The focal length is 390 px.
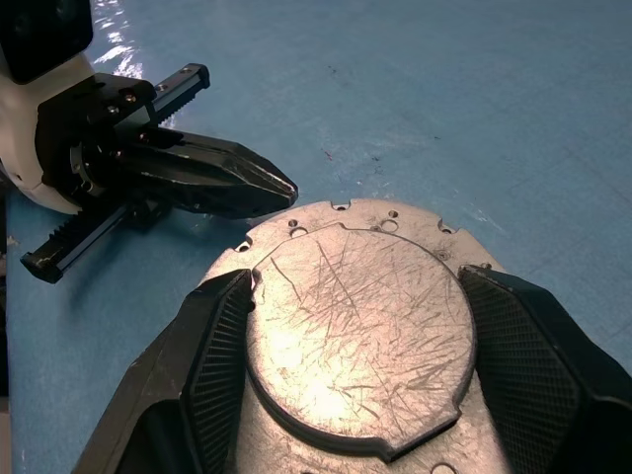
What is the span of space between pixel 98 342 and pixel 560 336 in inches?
6.49

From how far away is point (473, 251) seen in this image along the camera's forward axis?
0.109m

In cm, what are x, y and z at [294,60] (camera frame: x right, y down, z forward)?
(-1.2, -13.4, 29.4)

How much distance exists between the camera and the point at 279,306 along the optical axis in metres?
0.099

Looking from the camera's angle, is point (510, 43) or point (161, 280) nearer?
point (161, 280)

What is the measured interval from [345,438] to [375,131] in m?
0.187

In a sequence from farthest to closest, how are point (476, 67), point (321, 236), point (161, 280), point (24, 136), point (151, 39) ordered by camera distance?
point (151, 39), point (476, 67), point (161, 280), point (24, 136), point (321, 236)

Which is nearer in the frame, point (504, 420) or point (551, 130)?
point (504, 420)

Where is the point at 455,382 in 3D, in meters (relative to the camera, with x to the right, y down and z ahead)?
(0.031, 0.031, 0.082)

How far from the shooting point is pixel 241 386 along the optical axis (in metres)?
0.088

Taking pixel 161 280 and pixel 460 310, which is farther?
pixel 161 280

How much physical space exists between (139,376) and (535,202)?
7.32 inches

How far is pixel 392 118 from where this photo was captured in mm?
237

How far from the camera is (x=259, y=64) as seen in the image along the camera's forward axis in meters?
0.297

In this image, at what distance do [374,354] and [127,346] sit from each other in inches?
4.55

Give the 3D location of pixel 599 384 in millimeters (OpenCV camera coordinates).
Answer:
(44, 22, 59)

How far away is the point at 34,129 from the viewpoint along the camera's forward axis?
14.9 centimetres

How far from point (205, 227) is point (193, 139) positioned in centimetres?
4.8

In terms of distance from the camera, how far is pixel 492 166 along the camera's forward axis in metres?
0.204

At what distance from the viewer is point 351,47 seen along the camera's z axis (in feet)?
0.976

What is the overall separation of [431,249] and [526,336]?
1.63 inches

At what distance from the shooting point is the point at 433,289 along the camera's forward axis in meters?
0.097

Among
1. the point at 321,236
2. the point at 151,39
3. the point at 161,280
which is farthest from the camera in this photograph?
the point at 151,39
